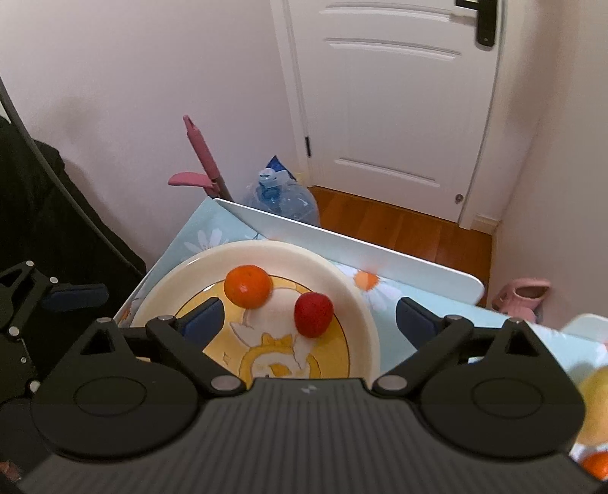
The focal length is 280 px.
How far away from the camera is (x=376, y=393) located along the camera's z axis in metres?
0.055

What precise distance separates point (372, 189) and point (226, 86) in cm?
83.1

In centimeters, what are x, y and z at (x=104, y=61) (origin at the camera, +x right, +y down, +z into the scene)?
(-46.4, -39.4, 43.2)

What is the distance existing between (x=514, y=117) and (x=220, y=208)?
1014 mm

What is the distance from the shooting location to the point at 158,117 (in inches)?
25.36

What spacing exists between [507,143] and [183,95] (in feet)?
3.658

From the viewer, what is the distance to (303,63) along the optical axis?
999 millimetres

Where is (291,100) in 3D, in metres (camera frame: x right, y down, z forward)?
(-0.072, -0.585, 1.155)

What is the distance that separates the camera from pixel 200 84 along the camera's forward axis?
731 millimetres

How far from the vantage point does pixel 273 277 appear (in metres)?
0.255

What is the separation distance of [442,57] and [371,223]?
0.803 m

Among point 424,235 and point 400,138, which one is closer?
point 400,138

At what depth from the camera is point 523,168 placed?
2.800 feet

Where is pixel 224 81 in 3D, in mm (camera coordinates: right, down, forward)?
(-274, -500, 809)

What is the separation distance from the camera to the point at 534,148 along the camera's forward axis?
738 mm

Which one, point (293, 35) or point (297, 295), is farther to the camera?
point (293, 35)

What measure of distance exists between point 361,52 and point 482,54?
43.5 centimetres

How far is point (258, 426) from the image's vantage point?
0.043m

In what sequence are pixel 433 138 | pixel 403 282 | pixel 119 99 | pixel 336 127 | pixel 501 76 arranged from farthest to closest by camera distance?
pixel 336 127 → pixel 433 138 → pixel 501 76 → pixel 119 99 → pixel 403 282

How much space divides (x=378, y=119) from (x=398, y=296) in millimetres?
988

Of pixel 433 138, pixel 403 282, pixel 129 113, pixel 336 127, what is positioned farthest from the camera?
pixel 336 127

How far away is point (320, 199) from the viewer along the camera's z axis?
4.718 feet

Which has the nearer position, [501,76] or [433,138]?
[501,76]
